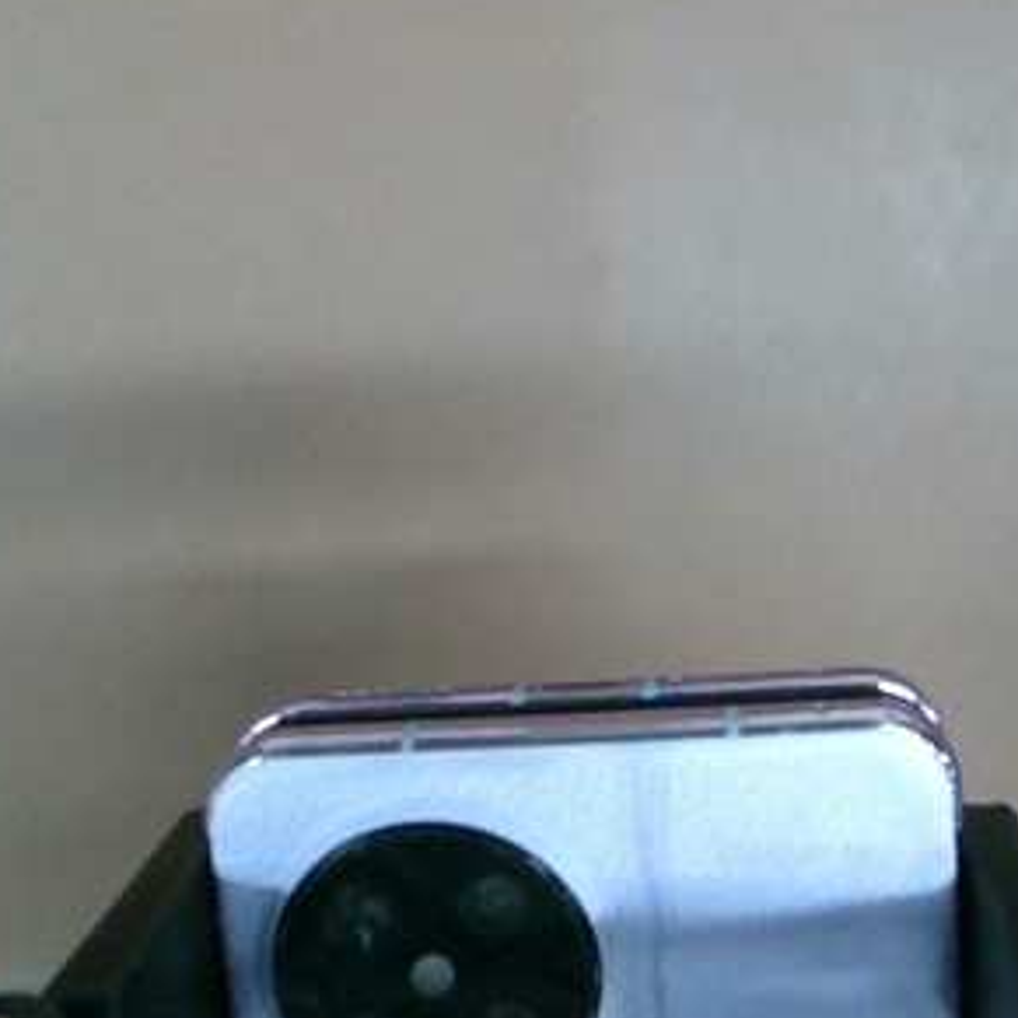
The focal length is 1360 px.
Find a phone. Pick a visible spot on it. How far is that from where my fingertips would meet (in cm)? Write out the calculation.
Where the fingertips would meet: pixel (601, 844), depth: about 16.4 cm
Phone: pixel (561, 932), depth: about 13.0 cm
Ahead = object depth - fingertip depth = 13.0 - 16.4 = -3.4 cm
Right of the fingertips: about -0.2 cm
Down from the fingertips: about -0.4 cm
Straight-line distance = sqrt(ahead^2 + right^2 + down^2) = sqrt((-3.4)^2 + (-0.2)^2 + (-0.4)^2) = 3.4 cm
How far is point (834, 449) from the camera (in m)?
0.34
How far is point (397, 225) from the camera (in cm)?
33.2
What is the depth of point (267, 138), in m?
0.33
